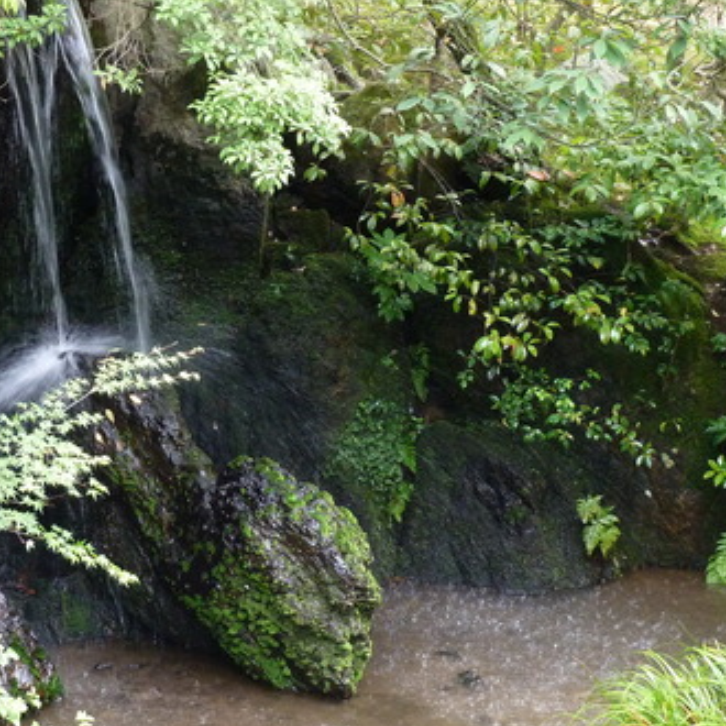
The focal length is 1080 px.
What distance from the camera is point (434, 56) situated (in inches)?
252

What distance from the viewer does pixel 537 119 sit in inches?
227

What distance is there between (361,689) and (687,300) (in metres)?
3.25

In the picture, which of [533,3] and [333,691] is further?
[533,3]

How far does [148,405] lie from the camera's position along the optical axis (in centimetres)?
593

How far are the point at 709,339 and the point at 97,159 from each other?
3950 mm

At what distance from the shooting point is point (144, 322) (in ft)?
21.6

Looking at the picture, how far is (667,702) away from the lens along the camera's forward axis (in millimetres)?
4613

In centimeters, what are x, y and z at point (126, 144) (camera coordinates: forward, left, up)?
(662, 147, 136)

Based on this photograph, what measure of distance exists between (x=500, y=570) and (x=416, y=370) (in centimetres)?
137

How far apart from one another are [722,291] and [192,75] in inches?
142

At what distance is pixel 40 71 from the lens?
6.04 m

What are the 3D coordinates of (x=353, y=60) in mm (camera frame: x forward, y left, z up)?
(6963, 69, 1934)

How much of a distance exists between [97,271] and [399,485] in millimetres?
2307

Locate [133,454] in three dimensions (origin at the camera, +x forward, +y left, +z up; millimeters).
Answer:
(5815, 1257, -500)

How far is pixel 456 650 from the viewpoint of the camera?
5.96 meters

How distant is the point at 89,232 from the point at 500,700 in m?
3.64

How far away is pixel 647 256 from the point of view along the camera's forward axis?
7.07 meters

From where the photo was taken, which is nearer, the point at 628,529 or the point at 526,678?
the point at 526,678

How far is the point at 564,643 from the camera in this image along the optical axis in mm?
6044

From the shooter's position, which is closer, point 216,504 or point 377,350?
point 216,504
